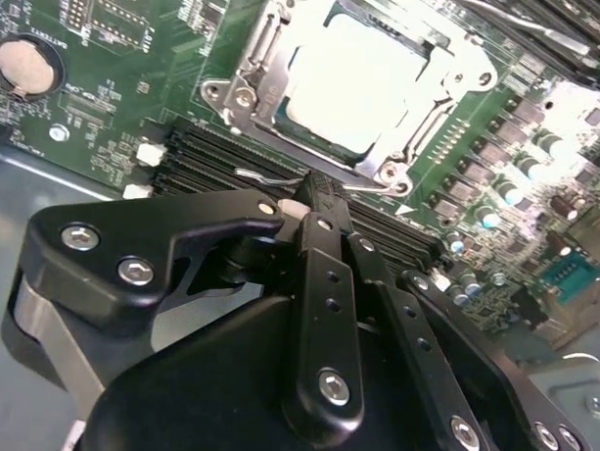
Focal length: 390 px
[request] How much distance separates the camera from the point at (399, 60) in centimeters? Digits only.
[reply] 14.3
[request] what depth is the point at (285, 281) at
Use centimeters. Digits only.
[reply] 10.1
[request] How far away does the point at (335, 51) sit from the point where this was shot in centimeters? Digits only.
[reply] 14.0
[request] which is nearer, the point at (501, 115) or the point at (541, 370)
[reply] point at (501, 115)
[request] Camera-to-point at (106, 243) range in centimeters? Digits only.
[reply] 7.1
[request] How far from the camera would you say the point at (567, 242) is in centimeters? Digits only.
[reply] 19.6
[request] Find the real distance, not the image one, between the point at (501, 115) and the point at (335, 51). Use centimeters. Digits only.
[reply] 7.7
